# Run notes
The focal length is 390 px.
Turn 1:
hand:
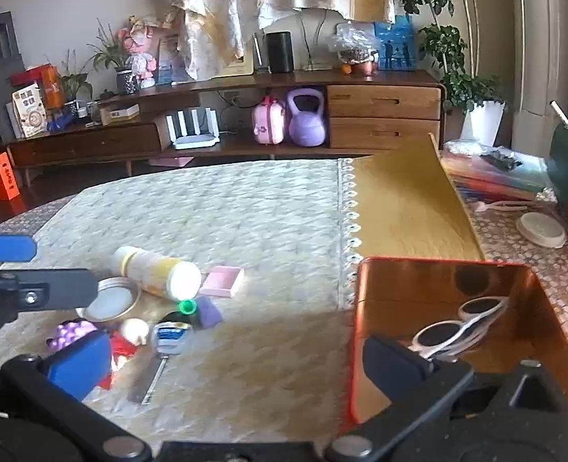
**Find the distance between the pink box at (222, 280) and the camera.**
The depth of the pink box at (222, 280) is 0.439 meters.

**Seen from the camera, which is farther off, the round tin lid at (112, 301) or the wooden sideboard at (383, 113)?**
In this photo, of the round tin lid at (112, 301) and the wooden sideboard at (383, 113), the more distant one is the wooden sideboard.

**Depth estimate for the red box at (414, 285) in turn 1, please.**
The distance between the lens and the red box at (414, 285) in turn 1 is 0.363 meters.

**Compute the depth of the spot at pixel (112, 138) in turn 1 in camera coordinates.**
The scene depth at the spot at pixel (112, 138) in turn 1 is 1.881 meters.

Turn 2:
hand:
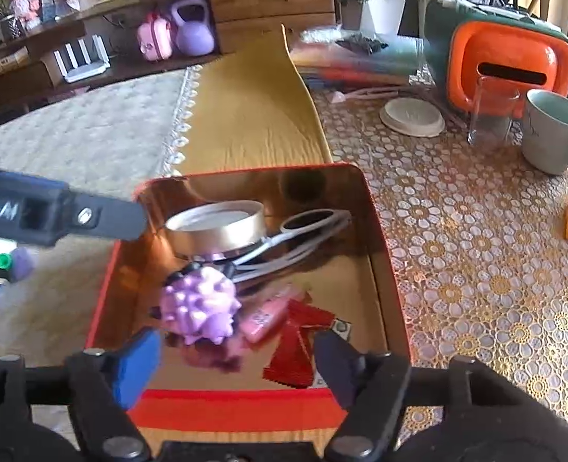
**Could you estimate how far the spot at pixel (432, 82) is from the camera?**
The camera is separated from the spot at pixel (432, 82) by 0.501 meters.

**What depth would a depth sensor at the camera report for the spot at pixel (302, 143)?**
From the viewpoint of this photo, the spot at pixel (302, 143) is 0.434 meters away.

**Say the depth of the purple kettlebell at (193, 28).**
Along the camera's viewing axis, the purple kettlebell at (193, 28) is 1.461 meters out.

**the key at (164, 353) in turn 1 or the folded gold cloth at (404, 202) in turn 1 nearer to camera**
Checking the key at (164, 353) in turn 1 against the folded gold cloth at (404, 202) in turn 1, the one with less depth is the key.

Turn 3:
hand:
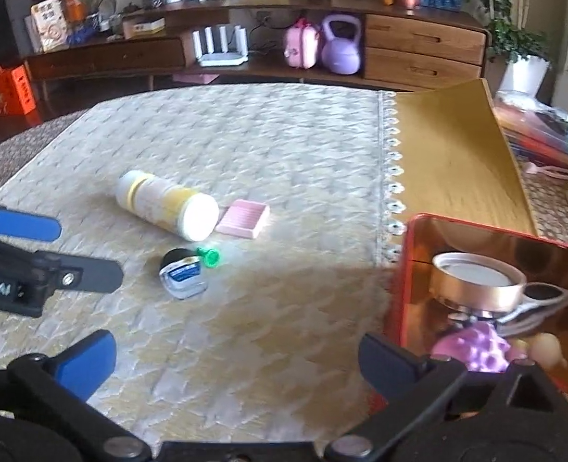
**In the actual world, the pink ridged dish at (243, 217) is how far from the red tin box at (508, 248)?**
The red tin box at (508, 248) lies at a distance from the pink ridged dish at (243, 217) of about 0.250 meters.

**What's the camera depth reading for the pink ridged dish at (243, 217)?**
In camera coordinates, the pink ridged dish at (243, 217) has a depth of 0.384 meters.

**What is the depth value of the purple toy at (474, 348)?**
The z-distance from the camera to the purple toy at (474, 348) is 0.211 meters.

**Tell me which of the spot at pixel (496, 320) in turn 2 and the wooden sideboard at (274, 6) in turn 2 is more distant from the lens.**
Between the spot at pixel (496, 320) in turn 2 and the wooden sideboard at (274, 6) in turn 2, the greater distance from the camera belongs to the wooden sideboard at (274, 6) in turn 2.

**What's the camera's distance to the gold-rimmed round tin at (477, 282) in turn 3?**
The distance between the lens and the gold-rimmed round tin at (477, 282) in turn 3 is 0.266 meters.

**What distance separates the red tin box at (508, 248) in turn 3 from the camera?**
From the lens, the red tin box at (508, 248) in turn 3 is about 0.287 meters away.

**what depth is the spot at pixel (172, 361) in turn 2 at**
The distance from the camera to the spot at pixel (172, 361) in turn 2 is 0.259 meters.

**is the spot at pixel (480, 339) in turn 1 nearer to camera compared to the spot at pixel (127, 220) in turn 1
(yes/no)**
yes

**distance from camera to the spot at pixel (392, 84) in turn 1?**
Measured from the camera, the spot at pixel (392, 84) in turn 1 is 1.536 meters away.

